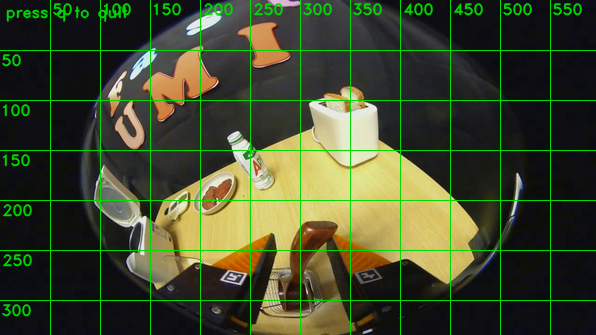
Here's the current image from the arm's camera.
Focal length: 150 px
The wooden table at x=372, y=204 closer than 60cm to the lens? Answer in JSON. {"result": true}
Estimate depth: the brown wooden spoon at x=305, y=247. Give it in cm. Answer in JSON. {"result_cm": 11.9}
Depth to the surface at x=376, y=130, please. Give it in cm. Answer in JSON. {"result_cm": 32.2}
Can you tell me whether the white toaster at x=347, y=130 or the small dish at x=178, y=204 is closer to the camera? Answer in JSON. {"result": "white toaster"}
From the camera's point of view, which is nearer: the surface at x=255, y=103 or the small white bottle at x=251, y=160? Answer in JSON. {"result": "small white bottle at x=251, y=160"}
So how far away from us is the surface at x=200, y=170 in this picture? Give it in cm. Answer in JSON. {"result_cm": 69.2}
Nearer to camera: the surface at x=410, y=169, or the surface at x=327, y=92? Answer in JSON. {"result": "surface at x=410, y=169"}
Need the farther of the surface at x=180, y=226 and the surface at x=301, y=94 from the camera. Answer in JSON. {"result": "surface at x=301, y=94"}
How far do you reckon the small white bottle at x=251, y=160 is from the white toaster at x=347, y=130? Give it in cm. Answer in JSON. {"result_cm": 25.2}
